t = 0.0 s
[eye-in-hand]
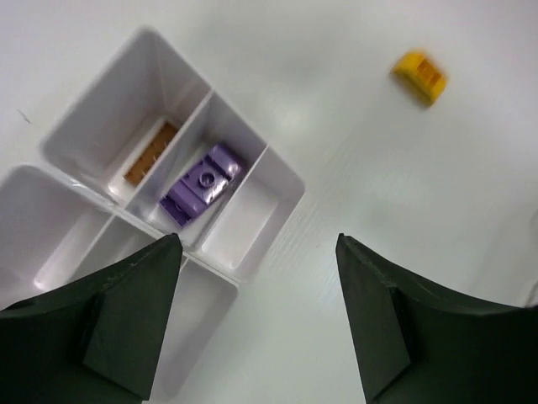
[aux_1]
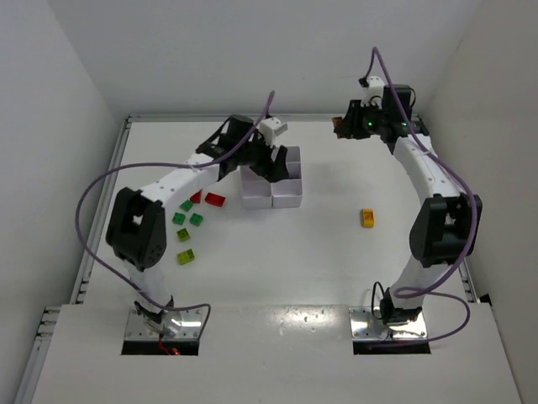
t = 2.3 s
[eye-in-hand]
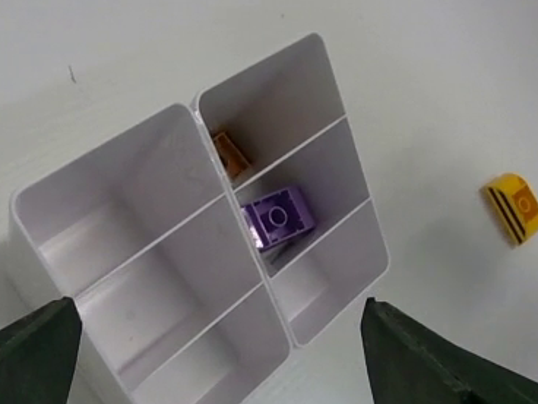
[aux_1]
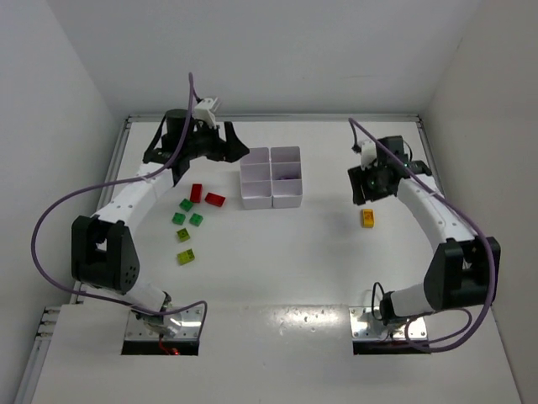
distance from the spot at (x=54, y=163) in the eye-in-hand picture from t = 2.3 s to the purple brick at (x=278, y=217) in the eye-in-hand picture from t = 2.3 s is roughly 15.1cm
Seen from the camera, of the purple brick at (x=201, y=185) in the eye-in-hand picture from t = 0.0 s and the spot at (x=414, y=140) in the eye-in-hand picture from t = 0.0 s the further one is the spot at (x=414, y=140) in the eye-in-hand picture from t = 0.0 s.
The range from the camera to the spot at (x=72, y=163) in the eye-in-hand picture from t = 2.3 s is 24.0cm.
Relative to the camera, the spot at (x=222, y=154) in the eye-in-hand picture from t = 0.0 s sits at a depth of 27.6cm.
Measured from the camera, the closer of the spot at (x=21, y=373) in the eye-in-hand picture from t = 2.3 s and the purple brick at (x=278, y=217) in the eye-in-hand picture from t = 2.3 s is the spot at (x=21, y=373) in the eye-in-hand picture from t = 2.3 s.
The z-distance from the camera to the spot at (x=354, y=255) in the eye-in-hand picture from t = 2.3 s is 39.8cm.
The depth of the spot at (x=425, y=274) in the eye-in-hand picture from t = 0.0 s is 36.5cm.
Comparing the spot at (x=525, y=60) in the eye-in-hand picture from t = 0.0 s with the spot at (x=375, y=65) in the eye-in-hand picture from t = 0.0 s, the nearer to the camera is the spot at (x=375, y=65) in the eye-in-hand picture from t = 0.0 s.
